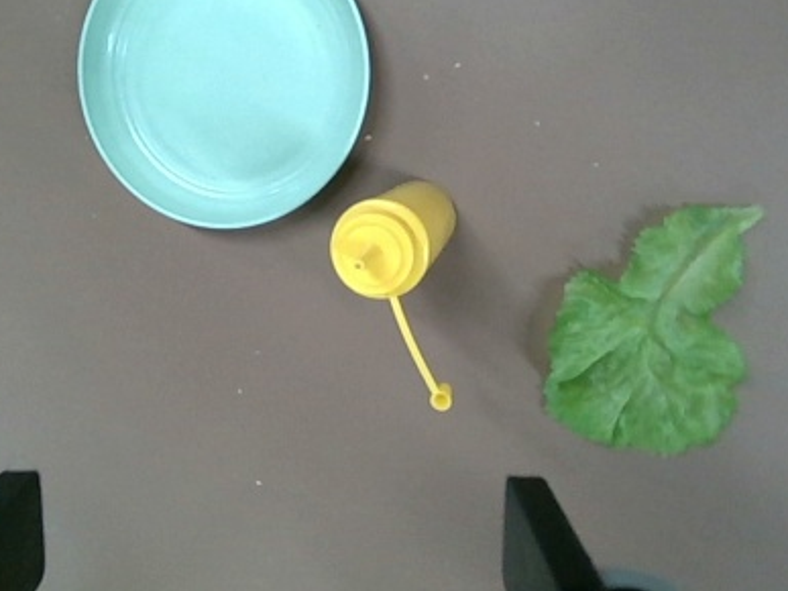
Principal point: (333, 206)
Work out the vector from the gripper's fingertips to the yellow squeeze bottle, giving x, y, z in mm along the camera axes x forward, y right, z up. [194, 36, 45]
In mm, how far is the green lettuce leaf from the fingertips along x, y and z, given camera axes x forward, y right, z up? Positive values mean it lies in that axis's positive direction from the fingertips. [312, 200, -42]
